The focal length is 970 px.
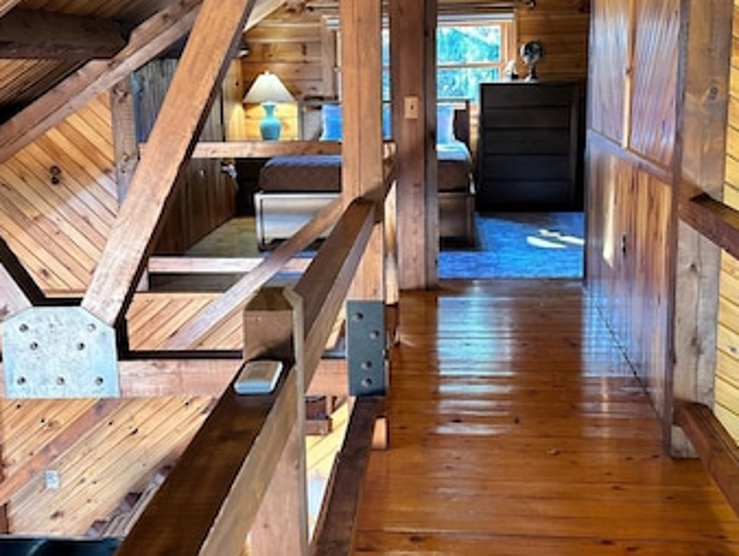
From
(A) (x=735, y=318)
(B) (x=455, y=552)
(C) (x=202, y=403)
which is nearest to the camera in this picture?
(B) (x=455, y=552)

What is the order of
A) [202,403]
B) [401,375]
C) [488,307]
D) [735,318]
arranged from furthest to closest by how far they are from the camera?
[202,403] > [488,307] > [401,375] > [735,318]

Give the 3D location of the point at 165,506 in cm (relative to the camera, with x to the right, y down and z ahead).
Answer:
(-22, 24, 103)

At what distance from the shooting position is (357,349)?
11.3 ft

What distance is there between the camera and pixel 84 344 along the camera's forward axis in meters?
3.89

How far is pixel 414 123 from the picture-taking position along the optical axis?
5.41 m

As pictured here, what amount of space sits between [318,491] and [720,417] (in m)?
4.10

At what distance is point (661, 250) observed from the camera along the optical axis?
3527 millimetres

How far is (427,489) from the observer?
304 cm

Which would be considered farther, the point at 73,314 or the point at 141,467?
the point at 141,467

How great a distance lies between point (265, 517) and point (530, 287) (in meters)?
4.33

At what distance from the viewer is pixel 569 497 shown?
2.97 meters

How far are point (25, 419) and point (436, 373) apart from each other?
461cm

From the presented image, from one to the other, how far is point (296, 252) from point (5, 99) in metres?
2.35

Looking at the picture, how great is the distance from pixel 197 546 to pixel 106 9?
17.7 feet

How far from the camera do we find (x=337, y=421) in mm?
6589

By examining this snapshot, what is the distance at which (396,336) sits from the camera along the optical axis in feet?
15.4

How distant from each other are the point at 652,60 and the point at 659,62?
0.16 m

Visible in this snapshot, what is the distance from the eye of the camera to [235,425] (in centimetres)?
127

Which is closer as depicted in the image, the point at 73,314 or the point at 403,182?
the point at 73,314

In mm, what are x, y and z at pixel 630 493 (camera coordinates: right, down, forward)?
(805, 664, 2988)

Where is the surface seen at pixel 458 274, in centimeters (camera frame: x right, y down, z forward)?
(57, -2, 621)

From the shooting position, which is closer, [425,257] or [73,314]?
[73,314]
